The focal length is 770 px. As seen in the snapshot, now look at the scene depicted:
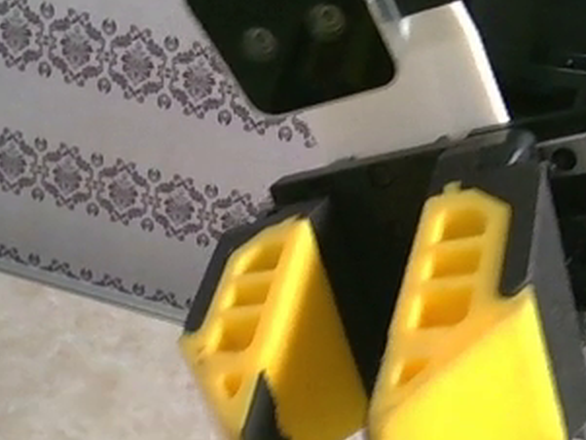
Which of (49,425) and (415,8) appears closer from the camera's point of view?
(415,8)

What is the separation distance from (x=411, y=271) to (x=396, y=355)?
0.02 m

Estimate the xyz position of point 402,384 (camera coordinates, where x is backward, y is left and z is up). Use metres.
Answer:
(-0.136, -0.020, -0.030)

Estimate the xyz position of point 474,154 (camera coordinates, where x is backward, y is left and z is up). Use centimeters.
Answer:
(-17.9, -4.2, 1.5)

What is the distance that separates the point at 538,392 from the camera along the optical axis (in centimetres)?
13.5

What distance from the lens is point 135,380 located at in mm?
638

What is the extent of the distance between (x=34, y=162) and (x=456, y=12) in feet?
2.21

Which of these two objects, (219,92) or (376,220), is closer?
(376,220)

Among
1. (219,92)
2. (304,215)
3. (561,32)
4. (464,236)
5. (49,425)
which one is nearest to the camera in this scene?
(464,236)

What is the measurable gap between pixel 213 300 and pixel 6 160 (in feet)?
2.23

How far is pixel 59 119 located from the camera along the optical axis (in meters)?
0.76

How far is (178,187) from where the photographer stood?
0.77 m

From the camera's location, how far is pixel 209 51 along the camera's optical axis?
706 millimetres

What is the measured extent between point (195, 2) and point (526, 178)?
84mm

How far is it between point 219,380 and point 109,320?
578 millimetres

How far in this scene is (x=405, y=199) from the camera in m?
0.20

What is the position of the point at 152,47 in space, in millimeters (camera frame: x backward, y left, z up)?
(-716, 128, 156)

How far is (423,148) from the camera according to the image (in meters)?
0.20

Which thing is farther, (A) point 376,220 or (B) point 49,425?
(B) point 49,425

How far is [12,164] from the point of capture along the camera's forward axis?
794 millimetres

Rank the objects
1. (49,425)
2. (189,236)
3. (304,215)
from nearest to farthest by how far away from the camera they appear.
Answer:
(304,215) < (49,425) < (189,236)

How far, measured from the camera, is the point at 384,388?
5.33 inches

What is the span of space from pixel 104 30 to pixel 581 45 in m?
0.56
